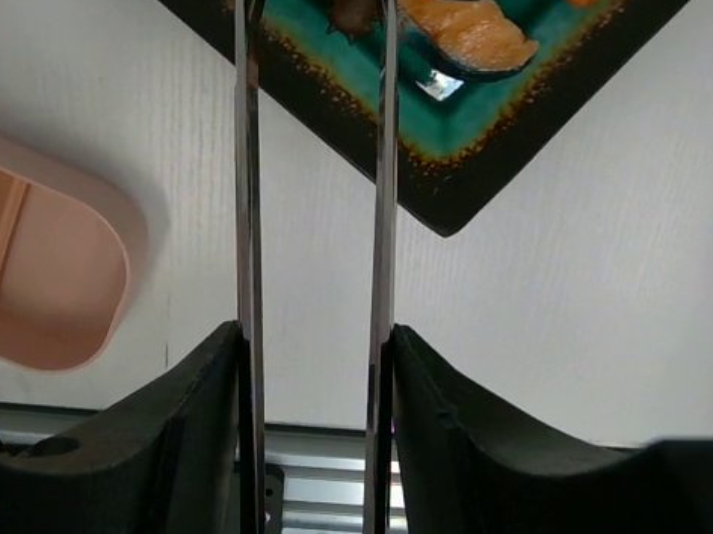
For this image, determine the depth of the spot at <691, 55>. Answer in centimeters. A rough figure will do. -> Around 30 centimetres
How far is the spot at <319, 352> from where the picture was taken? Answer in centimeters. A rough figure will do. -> Around 35 centimetres
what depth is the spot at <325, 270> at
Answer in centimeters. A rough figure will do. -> Around 33 centimetres
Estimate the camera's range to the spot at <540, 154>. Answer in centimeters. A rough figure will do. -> Around 31 centimetres
